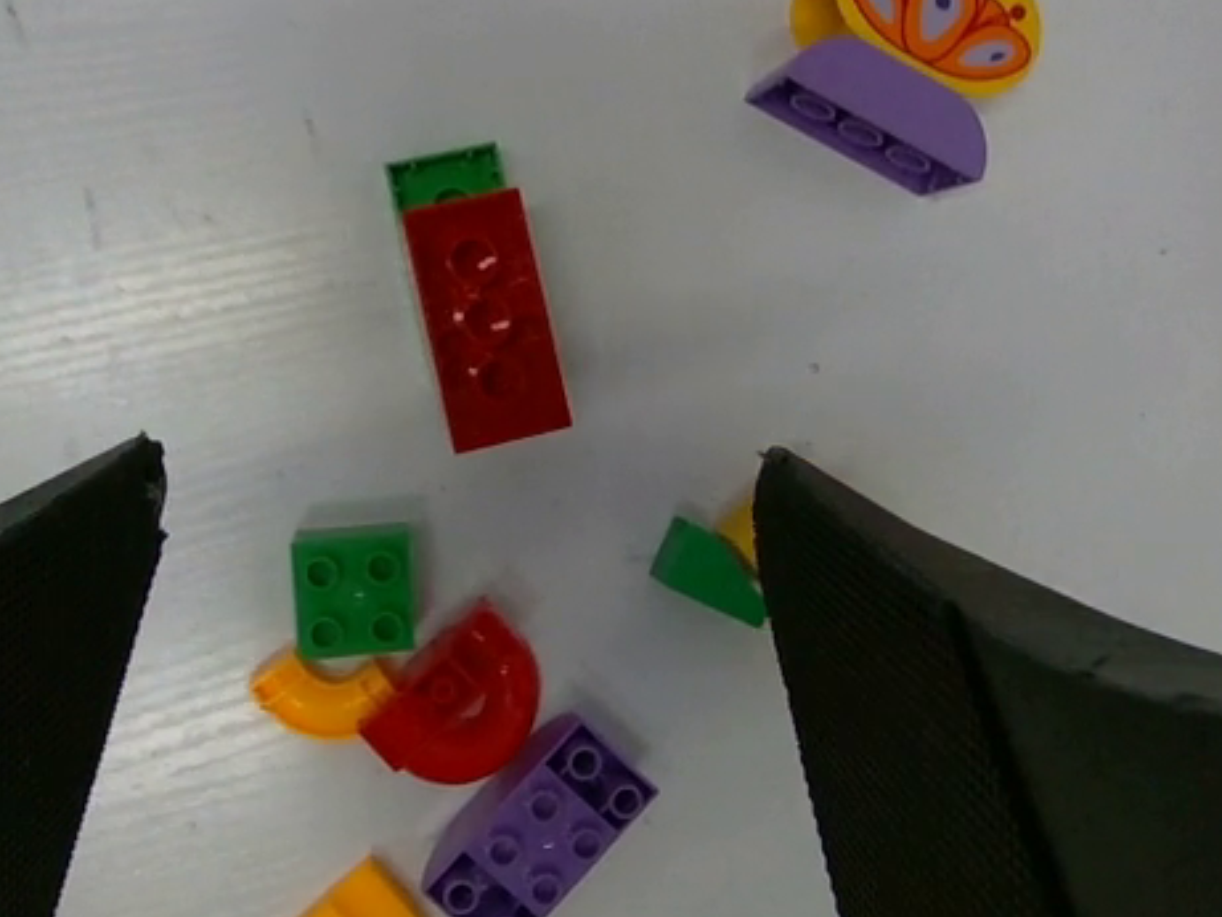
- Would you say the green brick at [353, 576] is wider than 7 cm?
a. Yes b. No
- b
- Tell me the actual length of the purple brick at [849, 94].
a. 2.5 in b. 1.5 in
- a
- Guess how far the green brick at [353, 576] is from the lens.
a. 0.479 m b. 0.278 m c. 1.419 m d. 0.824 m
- b
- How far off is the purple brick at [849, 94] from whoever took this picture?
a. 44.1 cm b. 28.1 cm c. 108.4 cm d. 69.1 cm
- b
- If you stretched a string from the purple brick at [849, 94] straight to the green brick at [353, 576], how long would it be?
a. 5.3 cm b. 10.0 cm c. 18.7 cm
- c
